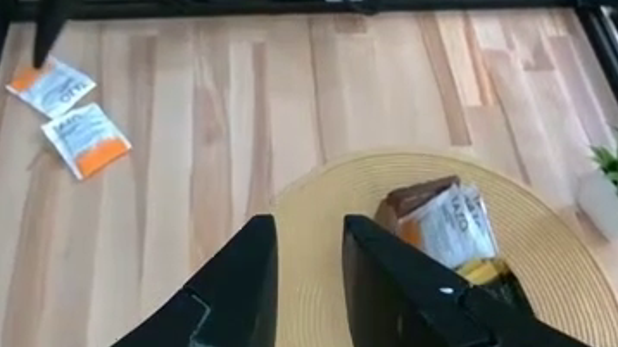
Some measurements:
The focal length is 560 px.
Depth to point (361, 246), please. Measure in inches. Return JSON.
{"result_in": 4.0}
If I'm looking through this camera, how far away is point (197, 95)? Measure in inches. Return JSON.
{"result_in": 25.0}
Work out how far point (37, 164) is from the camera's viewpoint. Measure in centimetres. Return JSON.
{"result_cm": 57.4}
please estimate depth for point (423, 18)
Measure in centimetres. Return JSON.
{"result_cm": 72.0}
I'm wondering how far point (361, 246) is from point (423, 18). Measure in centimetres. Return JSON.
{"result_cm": 66.8}
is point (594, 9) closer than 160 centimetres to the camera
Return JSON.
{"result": true}
